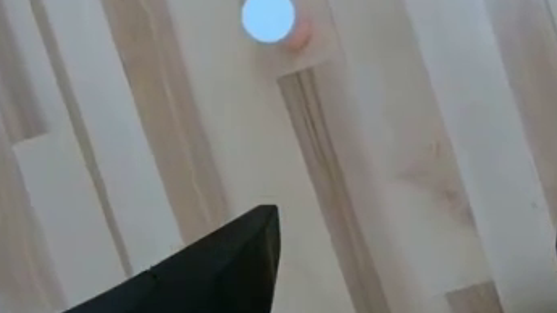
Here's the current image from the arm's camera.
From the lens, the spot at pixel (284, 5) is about 25.6cm away.
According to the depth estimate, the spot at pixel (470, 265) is 30.7cm from the camera.
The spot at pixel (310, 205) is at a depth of 32.8cm.
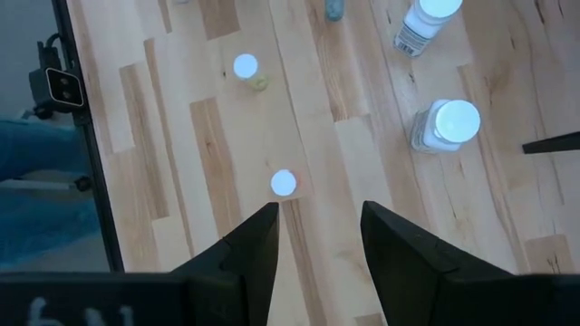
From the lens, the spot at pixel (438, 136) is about 27.2cm away.
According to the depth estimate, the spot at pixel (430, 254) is 6.7cm from the camera.
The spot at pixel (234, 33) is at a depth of 38.1cm.
